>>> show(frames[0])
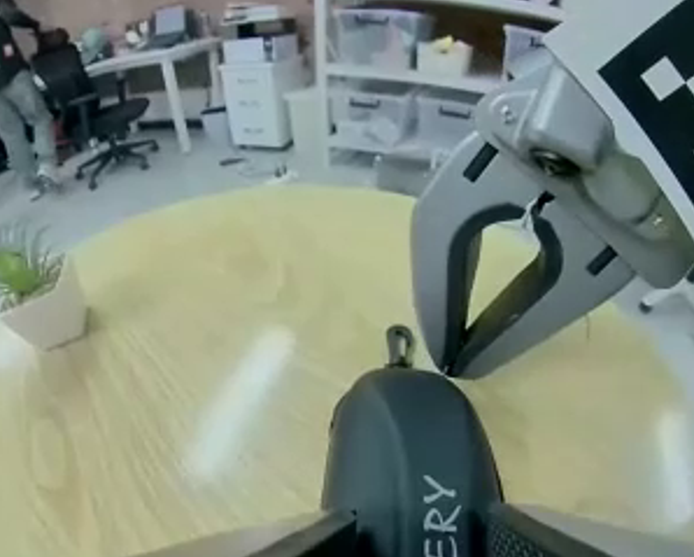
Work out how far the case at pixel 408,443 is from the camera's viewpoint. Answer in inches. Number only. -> 4.1
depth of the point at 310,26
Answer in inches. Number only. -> 92.9
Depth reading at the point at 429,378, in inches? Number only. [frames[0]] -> 4.7
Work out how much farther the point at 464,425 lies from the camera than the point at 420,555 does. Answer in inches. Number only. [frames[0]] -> 0.9
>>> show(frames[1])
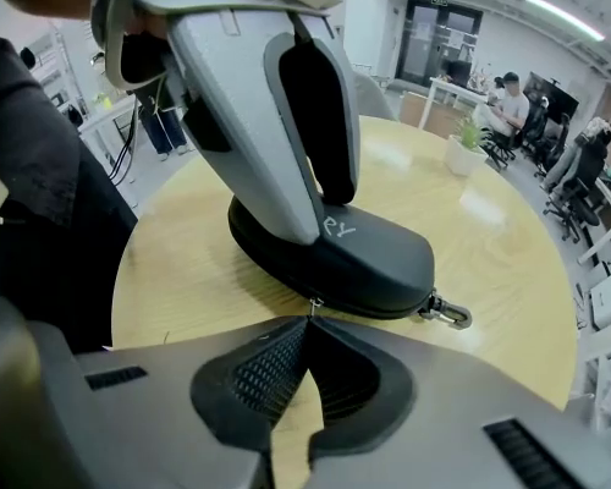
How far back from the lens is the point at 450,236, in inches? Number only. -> 6.7
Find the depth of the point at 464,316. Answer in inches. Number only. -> 4.6
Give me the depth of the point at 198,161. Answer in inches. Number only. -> 10.3
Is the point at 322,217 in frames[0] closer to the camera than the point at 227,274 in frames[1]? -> No.
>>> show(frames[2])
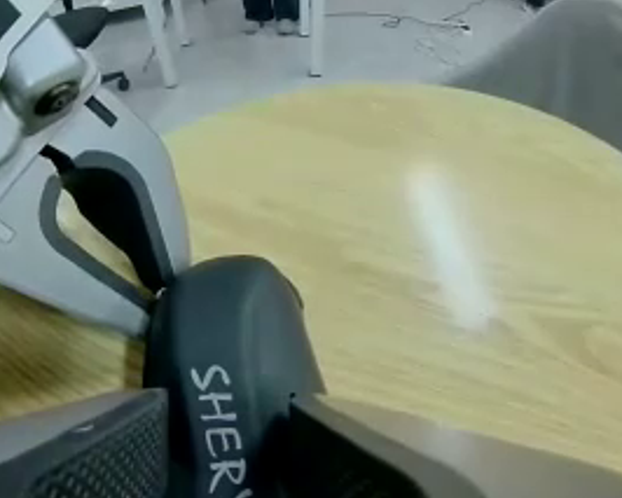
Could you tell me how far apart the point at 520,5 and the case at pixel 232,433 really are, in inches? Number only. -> 141.9
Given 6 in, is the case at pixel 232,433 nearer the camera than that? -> Yes.
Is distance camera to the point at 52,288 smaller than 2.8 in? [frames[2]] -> No.
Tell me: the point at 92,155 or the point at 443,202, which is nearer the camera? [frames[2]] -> point at 92,155
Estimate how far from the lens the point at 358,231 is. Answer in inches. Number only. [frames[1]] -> 4.3
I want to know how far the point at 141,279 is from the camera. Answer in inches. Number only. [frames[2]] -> 6.5
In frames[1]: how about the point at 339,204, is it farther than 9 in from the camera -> No.
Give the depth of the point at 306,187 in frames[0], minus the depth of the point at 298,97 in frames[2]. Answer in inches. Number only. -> 3.0
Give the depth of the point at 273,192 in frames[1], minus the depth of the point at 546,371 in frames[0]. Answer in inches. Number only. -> -4.0
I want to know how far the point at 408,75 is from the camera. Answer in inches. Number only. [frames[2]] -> 70.7
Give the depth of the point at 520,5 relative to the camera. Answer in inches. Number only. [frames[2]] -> 96.9
